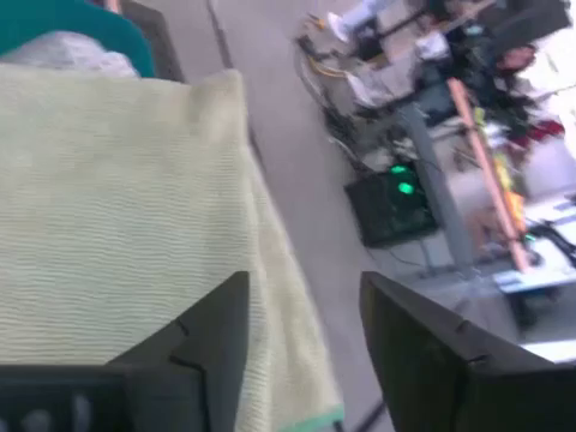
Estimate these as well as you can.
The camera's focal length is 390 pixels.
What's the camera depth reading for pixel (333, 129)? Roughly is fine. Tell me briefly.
2.7 m from the camera.

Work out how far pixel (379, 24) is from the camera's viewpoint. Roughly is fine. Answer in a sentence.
It's about 3.4 m away.

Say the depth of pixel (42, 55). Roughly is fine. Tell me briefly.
Roughly 0.2 m.

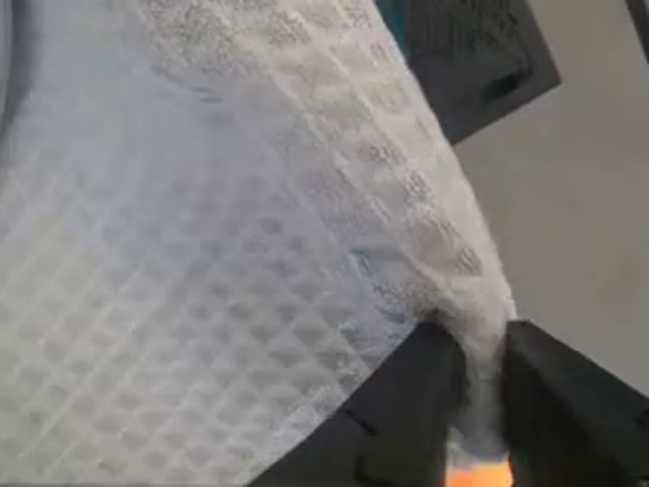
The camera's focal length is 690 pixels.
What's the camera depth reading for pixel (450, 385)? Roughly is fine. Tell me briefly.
0.1 m from the camera.

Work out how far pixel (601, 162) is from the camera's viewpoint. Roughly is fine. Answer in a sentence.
It's about 1.5 m away.

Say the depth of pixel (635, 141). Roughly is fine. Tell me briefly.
Roughly 1.5 m.

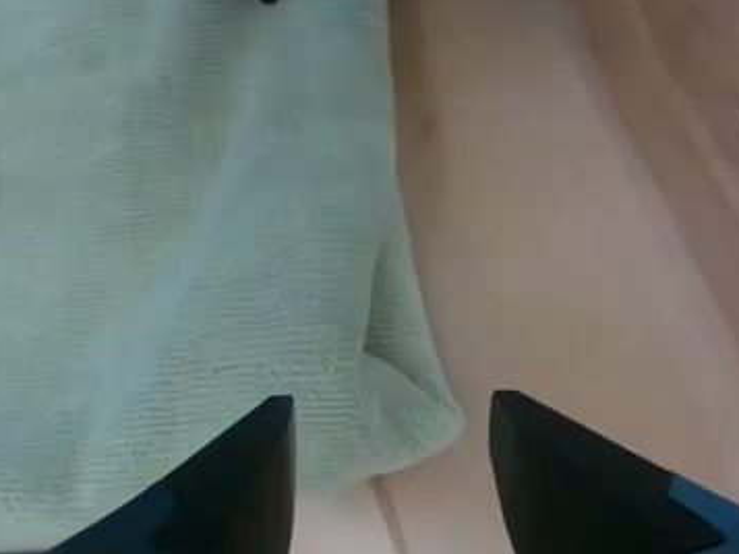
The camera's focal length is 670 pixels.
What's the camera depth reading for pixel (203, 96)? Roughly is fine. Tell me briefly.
0.2 m from the camera.

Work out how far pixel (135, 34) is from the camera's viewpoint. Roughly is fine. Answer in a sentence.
It's about 0.2 m away.

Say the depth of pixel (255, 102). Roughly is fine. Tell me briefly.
Roughly 0.2 m.

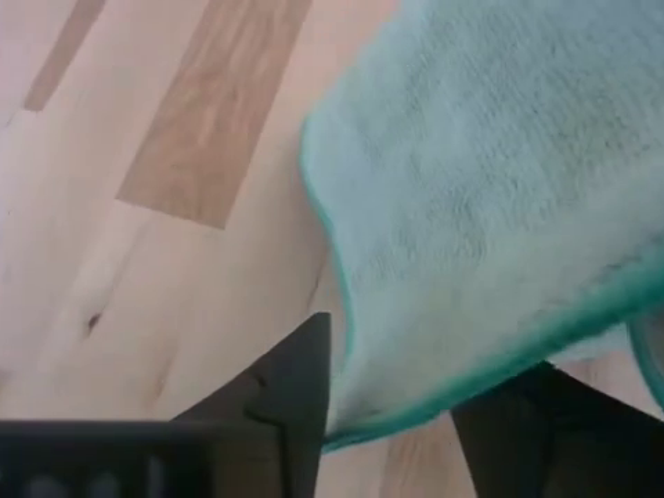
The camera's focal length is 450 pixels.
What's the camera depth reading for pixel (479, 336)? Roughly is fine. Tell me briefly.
0.1 m from the camera.

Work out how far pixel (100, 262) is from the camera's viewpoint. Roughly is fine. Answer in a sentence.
It's about 0.2 m away.

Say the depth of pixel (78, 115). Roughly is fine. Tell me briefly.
Roughly 0.2 m.

